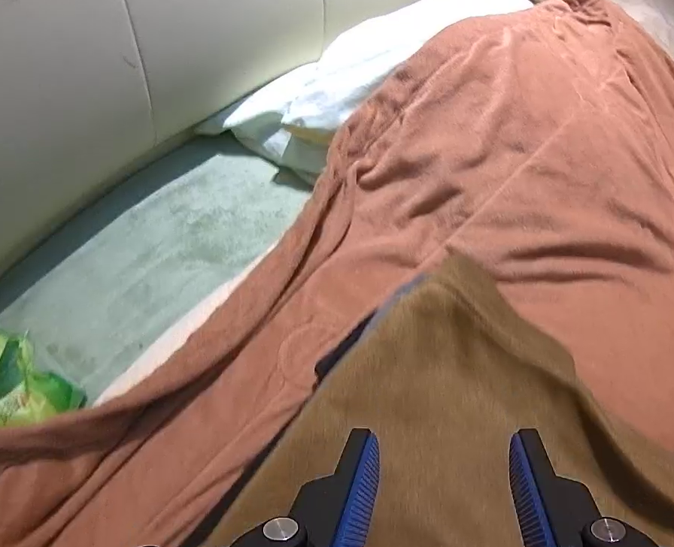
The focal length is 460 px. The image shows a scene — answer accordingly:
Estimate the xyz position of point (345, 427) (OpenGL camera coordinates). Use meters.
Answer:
(0.002, -0.064, -0.187)

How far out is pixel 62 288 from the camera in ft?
1.11

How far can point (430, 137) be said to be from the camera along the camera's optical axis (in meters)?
0.36

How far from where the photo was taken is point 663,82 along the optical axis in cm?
55.4

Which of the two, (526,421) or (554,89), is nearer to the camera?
(526,421)

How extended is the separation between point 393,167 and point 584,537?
0.34 meters

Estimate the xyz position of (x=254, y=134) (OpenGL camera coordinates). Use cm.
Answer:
(-8.8, 14.0, -45.4)

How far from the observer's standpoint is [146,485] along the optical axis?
0.24m

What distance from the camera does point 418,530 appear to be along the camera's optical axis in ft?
0.53

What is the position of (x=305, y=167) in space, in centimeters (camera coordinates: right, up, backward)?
(-3.3, 10.0, -43.5)

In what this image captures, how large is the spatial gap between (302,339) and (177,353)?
8.5cm

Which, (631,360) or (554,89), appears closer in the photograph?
(631,360)

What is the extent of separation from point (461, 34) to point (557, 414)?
35.1cm

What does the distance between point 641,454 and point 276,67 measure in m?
0.47

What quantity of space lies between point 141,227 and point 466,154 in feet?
0.94

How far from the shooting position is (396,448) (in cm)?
18.3

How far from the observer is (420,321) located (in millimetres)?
215

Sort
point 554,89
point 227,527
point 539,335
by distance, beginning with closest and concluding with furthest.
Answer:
1. point 227,527
2. point 539,335
3. point 554,89

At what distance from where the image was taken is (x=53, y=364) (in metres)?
0.26

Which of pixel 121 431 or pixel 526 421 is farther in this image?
pixel 121 431

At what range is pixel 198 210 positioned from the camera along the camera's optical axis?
0.41 metres

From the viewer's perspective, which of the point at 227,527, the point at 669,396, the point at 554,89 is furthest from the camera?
the point at 554,89

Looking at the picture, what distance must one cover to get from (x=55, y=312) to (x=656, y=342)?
50.1cm
